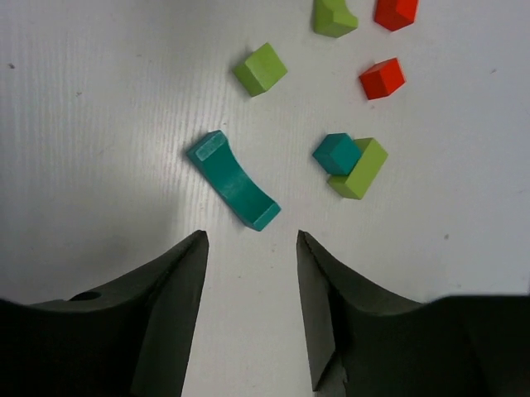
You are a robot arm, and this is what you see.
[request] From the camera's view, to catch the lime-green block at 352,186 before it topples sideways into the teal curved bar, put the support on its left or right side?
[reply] Left
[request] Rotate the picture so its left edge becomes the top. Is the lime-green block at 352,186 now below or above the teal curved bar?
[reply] Below
